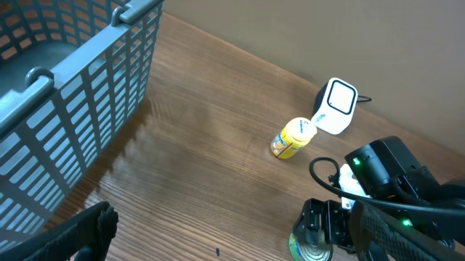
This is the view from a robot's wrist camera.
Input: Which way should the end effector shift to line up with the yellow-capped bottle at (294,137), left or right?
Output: right
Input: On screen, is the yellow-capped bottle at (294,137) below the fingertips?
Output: no
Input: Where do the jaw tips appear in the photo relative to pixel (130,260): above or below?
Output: above
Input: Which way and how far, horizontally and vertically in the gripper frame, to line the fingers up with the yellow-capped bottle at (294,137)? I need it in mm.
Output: right by 121, down by 143
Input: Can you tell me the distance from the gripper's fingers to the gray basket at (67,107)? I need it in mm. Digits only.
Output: 215
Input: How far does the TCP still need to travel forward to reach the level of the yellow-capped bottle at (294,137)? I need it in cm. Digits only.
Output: 33.9
